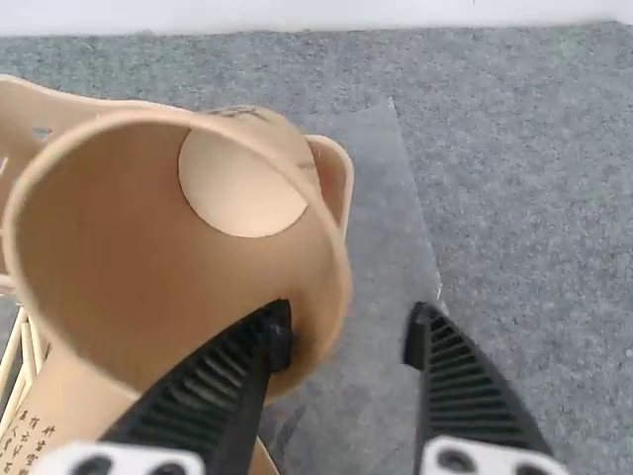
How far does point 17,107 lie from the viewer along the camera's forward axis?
0.564 ft

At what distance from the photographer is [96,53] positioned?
0.372 m

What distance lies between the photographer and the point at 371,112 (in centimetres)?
38.4

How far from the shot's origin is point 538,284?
341 mm

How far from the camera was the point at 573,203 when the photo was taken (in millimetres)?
373

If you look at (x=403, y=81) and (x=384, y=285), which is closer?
(x=384, y=285)

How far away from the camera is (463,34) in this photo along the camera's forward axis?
0.435m

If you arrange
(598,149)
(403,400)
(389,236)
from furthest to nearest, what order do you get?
1. (598,149)
2. (389,236)
3. (403,400)

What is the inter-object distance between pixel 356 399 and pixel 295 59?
11.30 inches

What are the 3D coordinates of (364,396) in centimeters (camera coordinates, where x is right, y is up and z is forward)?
(2.5, -10.3, 29.3)

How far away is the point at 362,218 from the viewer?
343mm

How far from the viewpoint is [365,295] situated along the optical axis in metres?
0.319

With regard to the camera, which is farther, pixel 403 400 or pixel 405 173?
pixel 405 173

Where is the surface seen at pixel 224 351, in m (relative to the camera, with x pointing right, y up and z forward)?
(-0.024, -0.026, 0.104)

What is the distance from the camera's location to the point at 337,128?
37.3cm

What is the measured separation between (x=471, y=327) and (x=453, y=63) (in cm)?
24.7

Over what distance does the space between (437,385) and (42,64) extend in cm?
40.4

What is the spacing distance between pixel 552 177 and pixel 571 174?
0.062 feet

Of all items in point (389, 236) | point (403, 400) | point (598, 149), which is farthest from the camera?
point (598, 149)

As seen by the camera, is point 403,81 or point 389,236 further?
point 403,81

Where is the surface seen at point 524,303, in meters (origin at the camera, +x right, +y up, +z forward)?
(0.148, -0.048, 0.333)

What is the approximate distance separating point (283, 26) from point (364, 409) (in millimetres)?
328

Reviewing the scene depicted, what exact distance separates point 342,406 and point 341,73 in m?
0.277
